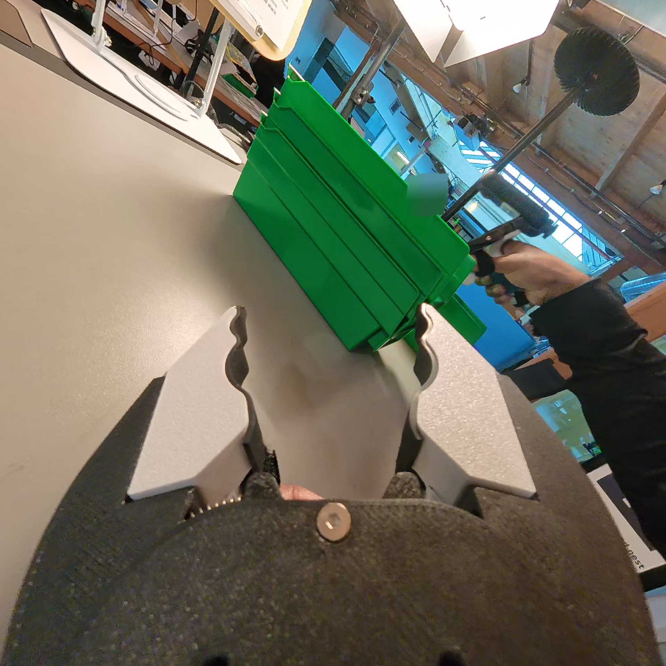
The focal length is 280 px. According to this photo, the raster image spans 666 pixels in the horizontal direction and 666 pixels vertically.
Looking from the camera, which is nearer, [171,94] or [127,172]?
[127,172]

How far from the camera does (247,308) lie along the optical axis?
241 millimetres

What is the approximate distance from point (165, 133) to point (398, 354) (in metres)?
0.424

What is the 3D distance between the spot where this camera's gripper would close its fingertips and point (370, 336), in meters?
0.153

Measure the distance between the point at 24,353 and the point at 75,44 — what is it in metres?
0.453

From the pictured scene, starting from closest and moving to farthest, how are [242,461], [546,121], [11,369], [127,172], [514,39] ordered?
[242,461]
[11,369]
[127,172]
[514,39]
[546,121]

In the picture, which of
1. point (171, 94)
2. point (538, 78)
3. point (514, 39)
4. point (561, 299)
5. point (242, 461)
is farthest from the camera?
point (538, 78)

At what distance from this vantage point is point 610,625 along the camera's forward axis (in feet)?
0.138

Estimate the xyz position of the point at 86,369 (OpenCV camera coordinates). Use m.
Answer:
(-0.115, 0.017, 0.131)

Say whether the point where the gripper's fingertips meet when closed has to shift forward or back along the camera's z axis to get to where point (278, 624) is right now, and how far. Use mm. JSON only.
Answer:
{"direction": "back", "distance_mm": 113}

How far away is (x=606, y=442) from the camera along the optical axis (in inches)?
14.33

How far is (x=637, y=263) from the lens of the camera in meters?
4.564

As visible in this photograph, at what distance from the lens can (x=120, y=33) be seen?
1074mm

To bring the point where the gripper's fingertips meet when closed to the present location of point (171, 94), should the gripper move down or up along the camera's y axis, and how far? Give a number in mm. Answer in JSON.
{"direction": "up", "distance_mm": 364}

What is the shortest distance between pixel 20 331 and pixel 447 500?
178 millimetres

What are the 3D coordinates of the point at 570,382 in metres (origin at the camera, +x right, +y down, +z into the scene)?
(0.340, 0.071, 0.400)

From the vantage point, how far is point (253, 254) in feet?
1.013

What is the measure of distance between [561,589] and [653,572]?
0.778m

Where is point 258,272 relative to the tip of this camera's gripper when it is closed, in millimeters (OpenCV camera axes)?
(-78, -47, 139)

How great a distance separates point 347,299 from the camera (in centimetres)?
30.0

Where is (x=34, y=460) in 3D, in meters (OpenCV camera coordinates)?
(-0.108, 0.046, 0.101)

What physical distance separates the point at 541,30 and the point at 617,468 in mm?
672

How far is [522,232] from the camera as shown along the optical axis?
0.414 m

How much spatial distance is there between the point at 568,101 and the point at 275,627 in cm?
198.8

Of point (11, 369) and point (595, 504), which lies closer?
point (595, 504)

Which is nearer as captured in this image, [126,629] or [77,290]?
[126,629]

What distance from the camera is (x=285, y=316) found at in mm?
273
